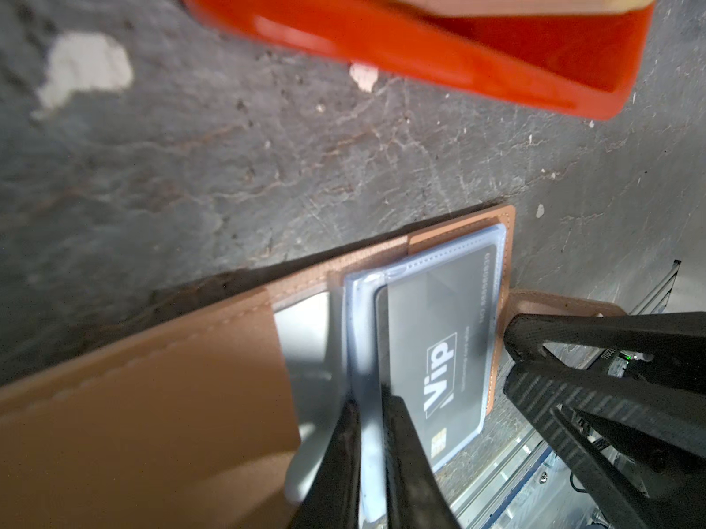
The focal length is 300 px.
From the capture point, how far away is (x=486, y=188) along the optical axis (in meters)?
0.109

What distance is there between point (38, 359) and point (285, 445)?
0.172 feet

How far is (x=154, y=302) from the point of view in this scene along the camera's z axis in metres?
0.061

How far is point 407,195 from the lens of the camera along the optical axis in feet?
0.292

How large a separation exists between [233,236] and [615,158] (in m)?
0.230

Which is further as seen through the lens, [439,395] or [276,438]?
[439,395]

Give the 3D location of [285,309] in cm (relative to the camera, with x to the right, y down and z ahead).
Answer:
(-1.6, 1.0, 7.5)

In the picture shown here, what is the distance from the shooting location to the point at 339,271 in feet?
0.263

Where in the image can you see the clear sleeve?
(359, 321)

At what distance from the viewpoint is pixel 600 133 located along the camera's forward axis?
0.502ft

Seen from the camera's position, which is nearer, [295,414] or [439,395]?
[295,414]

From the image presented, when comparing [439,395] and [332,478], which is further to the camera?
[439,395]

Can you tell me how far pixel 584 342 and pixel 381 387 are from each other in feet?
0.290

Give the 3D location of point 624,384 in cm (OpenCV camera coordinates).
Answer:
(8.4, 3.5, 8.7)

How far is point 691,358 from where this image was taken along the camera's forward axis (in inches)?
4.09

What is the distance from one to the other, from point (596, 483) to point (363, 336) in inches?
3.72

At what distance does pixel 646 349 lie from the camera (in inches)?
4.27

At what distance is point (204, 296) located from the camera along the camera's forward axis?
66 millimetres
